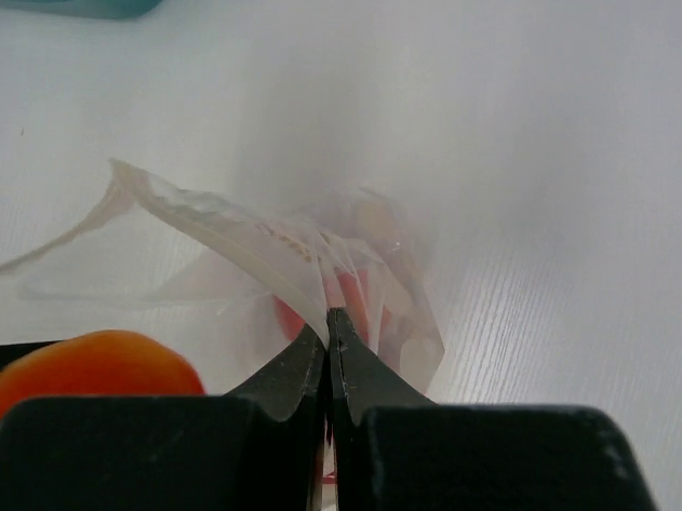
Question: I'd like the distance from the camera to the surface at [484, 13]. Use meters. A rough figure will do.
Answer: Approximately 0.30 meters.

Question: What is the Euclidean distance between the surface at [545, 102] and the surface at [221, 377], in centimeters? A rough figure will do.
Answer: Approximately 32 centimeters.

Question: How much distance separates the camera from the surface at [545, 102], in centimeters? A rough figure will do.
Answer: Approximately 29 centimeters.

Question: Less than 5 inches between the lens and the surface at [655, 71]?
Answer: No.

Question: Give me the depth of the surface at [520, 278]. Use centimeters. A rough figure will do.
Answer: Approximately 29 centimeters.

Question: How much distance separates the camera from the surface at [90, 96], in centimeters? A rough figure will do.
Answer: Approximately 35 centimeters.

